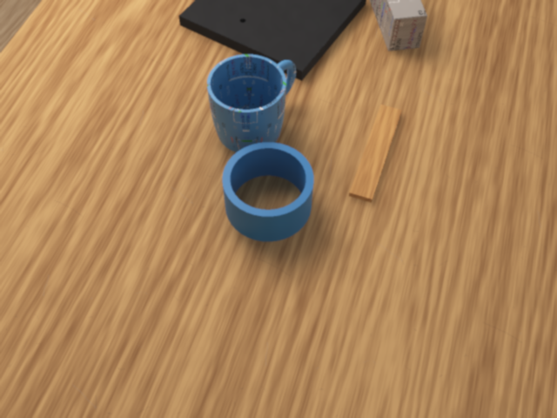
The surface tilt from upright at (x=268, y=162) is 0 degrees.
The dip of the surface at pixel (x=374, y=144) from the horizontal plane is 0 degrees.
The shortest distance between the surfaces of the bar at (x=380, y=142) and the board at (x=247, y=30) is 10.0 cm.
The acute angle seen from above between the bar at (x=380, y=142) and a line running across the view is 70 degrees.
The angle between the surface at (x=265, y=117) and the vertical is 1 degree.
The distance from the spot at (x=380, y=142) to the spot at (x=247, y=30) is 23.0 cm.
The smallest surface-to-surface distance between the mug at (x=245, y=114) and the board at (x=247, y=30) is 3.2 cm.
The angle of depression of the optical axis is 57 degrees.
